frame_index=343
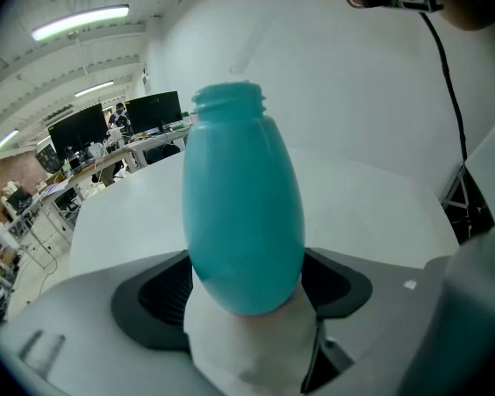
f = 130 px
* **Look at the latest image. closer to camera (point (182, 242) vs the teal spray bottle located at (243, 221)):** The teal spray bottle located at (243, 221)
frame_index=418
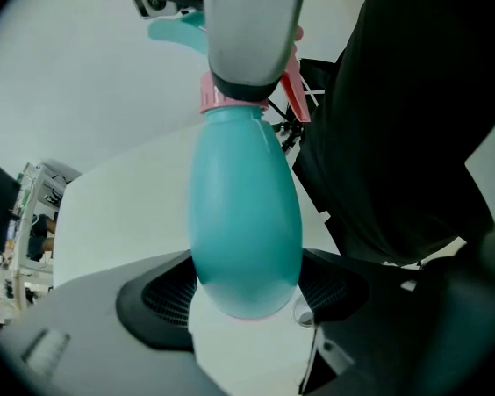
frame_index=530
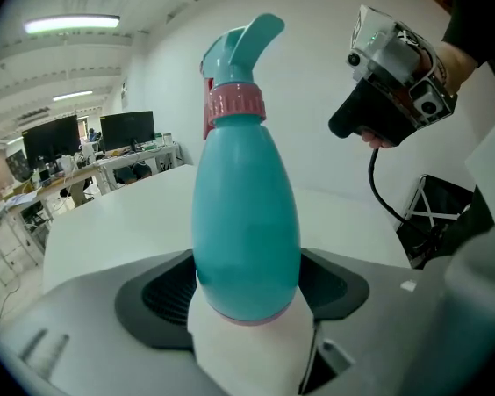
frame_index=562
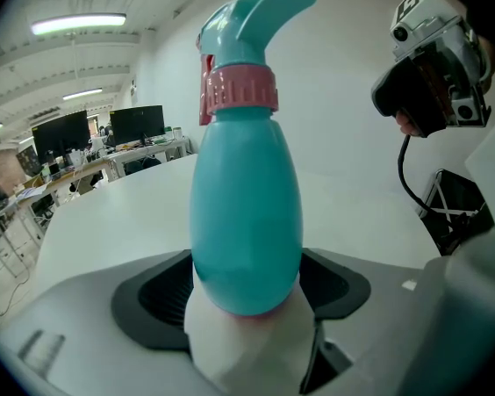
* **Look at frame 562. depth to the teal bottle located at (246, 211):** 2 in
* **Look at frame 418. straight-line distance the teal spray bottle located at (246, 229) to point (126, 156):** 19 in
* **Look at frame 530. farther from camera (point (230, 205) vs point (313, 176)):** Point (313, 176)
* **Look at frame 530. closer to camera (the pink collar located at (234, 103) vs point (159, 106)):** The pink collar located at (234, 103)
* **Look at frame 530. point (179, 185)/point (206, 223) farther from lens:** Point (179, 185)
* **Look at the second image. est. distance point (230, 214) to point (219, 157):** 1 in
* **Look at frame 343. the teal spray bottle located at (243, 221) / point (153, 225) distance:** 8 in
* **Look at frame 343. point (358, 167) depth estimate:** 11 in
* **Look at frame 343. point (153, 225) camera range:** 7 in
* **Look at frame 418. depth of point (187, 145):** 13 in
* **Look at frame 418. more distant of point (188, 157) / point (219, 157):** Point (188, 157)
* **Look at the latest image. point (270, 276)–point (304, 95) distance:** 43 in
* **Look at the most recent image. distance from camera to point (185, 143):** 62 in
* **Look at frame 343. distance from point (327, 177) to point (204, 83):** 70 in
